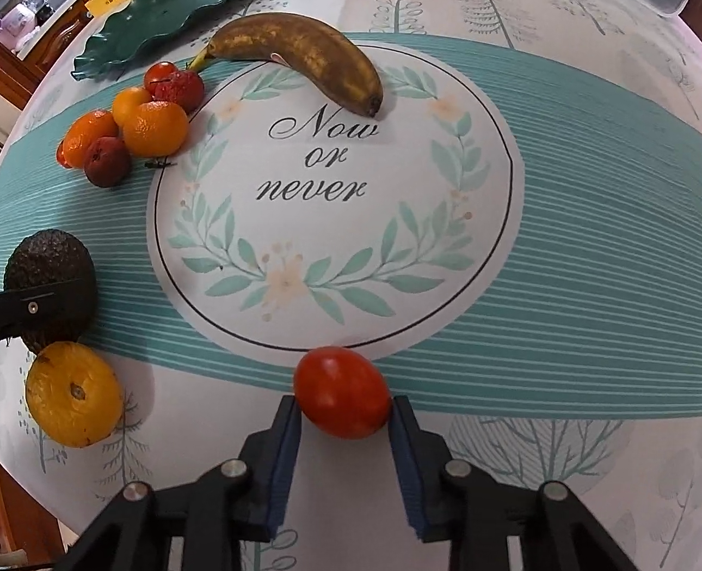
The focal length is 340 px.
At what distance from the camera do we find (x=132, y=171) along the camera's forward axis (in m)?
0.18

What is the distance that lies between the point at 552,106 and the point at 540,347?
145mm

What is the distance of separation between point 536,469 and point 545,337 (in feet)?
0.19

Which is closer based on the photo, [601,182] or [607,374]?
[607,374]

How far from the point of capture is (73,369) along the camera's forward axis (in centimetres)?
10.8

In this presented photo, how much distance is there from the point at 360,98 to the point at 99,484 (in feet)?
0.85

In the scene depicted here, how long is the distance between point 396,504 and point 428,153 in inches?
6.31

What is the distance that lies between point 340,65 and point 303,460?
18.4 centimetres

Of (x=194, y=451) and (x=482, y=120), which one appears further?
(x=482, y=120)

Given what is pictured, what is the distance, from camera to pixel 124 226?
166 millimetres

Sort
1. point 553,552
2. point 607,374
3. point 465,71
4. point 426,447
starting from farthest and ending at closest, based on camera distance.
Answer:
1. point 465,71
2. point 607,374
3. point 426,447
4. point 553,552

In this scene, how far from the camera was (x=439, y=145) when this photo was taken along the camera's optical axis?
15.2cm

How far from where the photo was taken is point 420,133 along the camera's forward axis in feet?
0.51

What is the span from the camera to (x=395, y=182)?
0.15 m

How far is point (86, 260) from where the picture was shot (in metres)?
0.14

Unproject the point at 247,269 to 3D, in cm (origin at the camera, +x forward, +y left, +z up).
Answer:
(14.7, 4.7, 0.8)

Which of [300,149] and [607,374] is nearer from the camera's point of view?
[607,374]

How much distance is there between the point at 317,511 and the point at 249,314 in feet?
0.30

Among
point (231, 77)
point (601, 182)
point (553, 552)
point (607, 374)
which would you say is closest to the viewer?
point (553, 552)

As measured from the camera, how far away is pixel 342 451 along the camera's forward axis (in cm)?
12.4

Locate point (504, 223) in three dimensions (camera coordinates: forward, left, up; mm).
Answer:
(139, -70, 30)

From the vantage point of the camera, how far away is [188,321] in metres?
0.14

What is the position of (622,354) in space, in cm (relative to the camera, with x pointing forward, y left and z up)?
(11.7, -13.1, -2.9)
